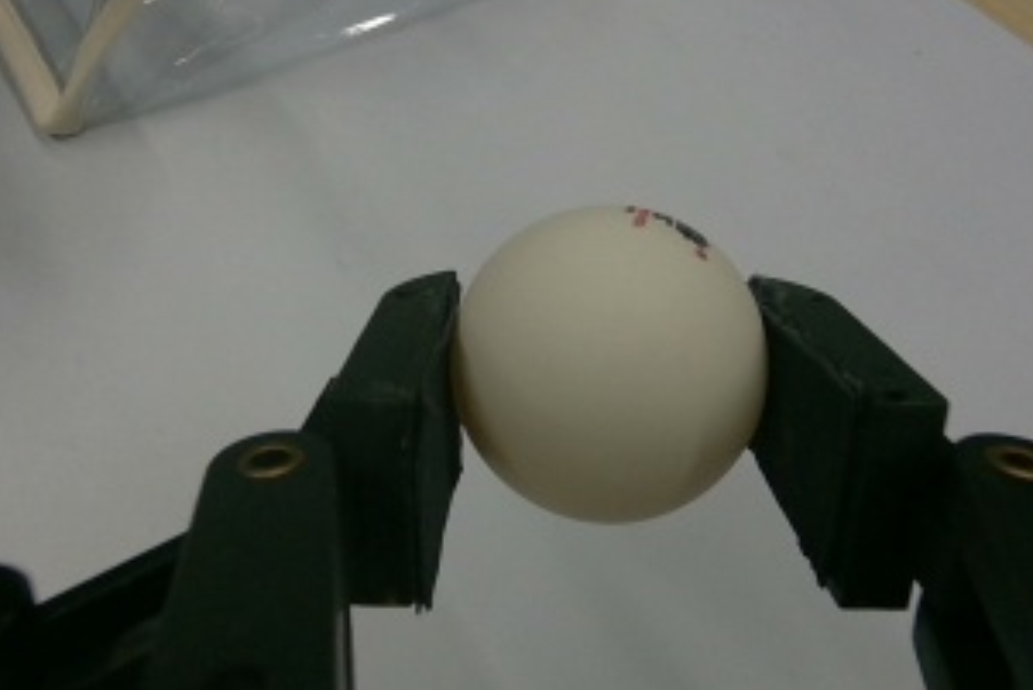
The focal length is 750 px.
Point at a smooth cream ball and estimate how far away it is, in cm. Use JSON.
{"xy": [609, 365], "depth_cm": 7.5}
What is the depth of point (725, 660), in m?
0.175
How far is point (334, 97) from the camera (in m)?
0.262
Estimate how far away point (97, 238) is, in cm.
22.2
